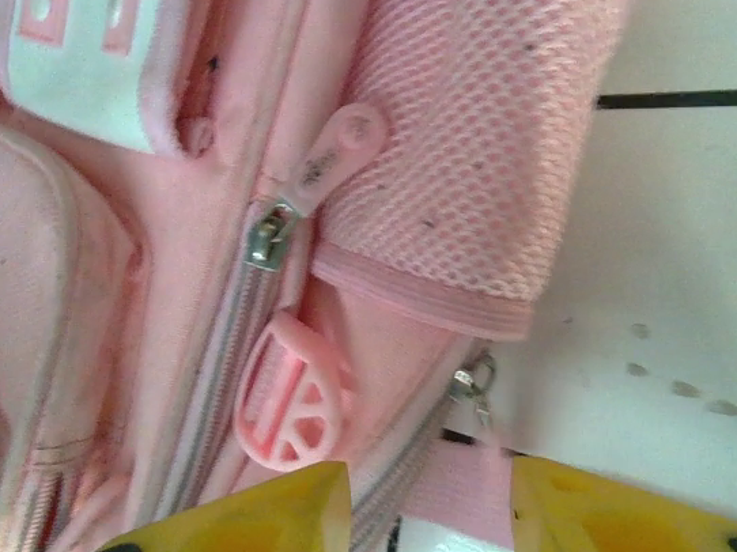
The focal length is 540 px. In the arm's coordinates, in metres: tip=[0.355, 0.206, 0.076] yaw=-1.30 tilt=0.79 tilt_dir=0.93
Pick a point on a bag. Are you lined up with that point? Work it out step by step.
Bag: at (196, 337)
Going straight down, the gripper lands at: (548, 439)
Offset right in the picture ≈ -0.075 m
Offset up in the picture ≈ 0.029 m
Picture right, in the arm's axes = (cos(yaw), sin(yaw)) = (cos(-1.30), sin(-1.30)) = (0.267, -0.964)
Picture up, in the arm's axes = (-sin(yaw), cos(yaw)) = (0.964, 0.267)
Move = offset right × picture right + offset up × picture up = -0.075 × (0.267, -0.964) + 0.029 × (0.964, 0.267) = (0.008, 0.080) m
Target = tip + move = (0.355, 0.206) + (0.008, 0.080) = (0.363, 0.286) m
Length of the move = √(0.008² + 0.080²) = 0.080 m
Lined up (within 0.02 m)? 0.080 ≥ 0.02, so no
